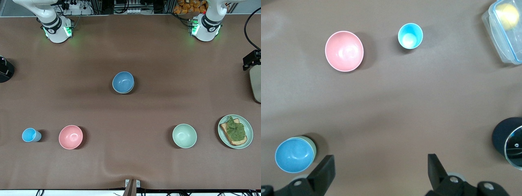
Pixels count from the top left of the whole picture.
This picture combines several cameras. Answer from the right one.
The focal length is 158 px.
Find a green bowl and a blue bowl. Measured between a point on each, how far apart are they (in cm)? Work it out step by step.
Green bowl: at (312, 143), depth ≈ 62.9 cm
Blue bowl: at (294, 155), depth ≈ 63.4 cm
Offset in the image plane ≈ 9.0 cm
Depth offset = 63.4 - 62.9 = 0.5 cm
Distance = √(offset in the image plane² + depth offset²) = √(9.0² + 0.5²) = 9.0 cm
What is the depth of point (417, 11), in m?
0.54
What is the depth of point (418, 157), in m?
0.64
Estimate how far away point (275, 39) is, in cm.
59.6
